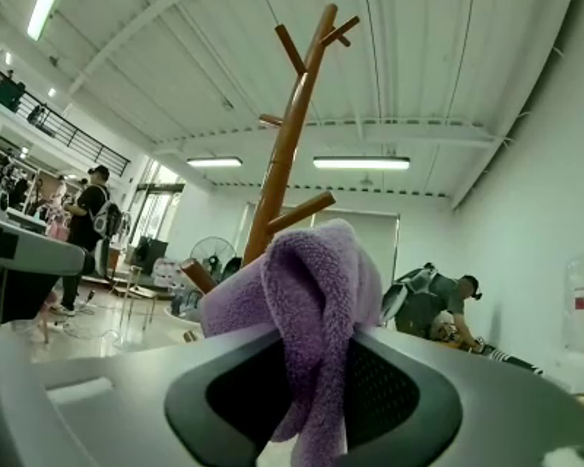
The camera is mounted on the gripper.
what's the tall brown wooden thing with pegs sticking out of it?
it's a wooden coat rack.
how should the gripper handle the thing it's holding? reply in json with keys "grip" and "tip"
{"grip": "gentle but firm", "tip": "keep the soft fabric pinched so it doesn't slip out, and don't let it snag on the pegs"}
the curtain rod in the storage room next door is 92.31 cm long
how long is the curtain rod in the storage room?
92.31 cm
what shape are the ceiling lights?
long, thin rectangles
Range to the cloth at <313, 326>? Reply in plain English.
As far as I can tell, the cloth at <313, 326> is 0.08 m from the camera.
